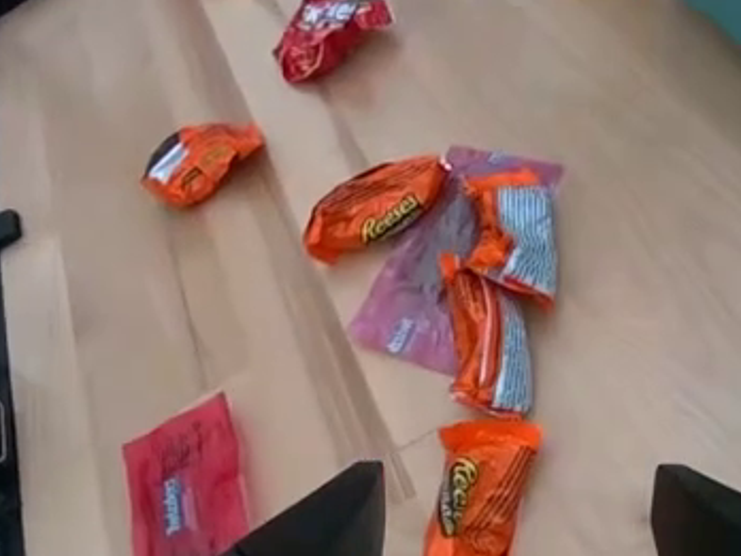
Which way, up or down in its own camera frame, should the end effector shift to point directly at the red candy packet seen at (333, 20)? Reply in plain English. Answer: Needs to go up.
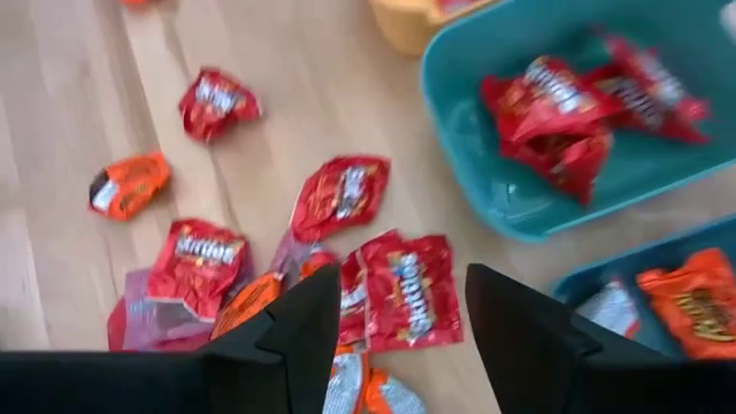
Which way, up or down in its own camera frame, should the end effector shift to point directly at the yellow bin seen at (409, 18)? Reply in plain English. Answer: Needs to go up.
